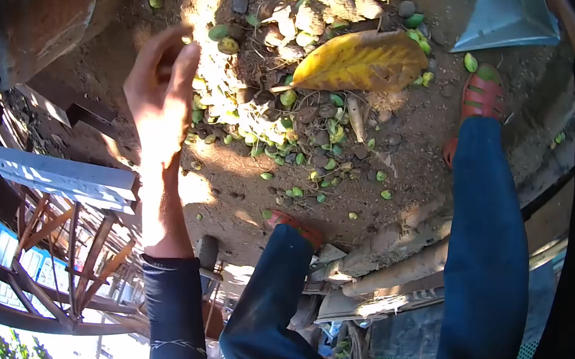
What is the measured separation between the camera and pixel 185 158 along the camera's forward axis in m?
0.638

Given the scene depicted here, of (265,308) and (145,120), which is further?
(265,308)

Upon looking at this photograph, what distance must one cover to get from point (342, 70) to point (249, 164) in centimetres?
40.1

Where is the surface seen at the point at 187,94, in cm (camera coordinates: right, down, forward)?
(-9.0, -7.8, 17.5)

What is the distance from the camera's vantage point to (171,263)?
0.225 metres

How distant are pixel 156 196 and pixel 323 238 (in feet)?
2.385

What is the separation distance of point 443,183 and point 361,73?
37.0 centimetres

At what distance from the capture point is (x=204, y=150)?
0.596 m

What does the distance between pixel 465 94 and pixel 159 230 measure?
514mm

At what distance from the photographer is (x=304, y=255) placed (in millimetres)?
682

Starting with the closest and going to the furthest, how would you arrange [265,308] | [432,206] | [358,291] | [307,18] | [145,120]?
[145,120]
[307,18]
[265,308]
[432,206]
[358,291]

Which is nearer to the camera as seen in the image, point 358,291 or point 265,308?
point 265,308

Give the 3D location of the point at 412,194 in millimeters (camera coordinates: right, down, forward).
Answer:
(339, 40, 528)

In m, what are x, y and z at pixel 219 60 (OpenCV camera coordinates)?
(-0.099, -0.175, 0.279)

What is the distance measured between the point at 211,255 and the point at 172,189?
0.883 meters

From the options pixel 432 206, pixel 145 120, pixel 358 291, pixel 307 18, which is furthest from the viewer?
pixel 358 291

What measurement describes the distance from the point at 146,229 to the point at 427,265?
2.299ft

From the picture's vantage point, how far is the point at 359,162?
0.473 metres

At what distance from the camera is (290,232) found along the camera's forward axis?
695mm

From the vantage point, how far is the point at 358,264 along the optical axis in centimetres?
79.3

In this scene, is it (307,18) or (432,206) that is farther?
(432,206)

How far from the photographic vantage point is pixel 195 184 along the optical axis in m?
0.752

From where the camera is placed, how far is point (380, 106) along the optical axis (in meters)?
0.340
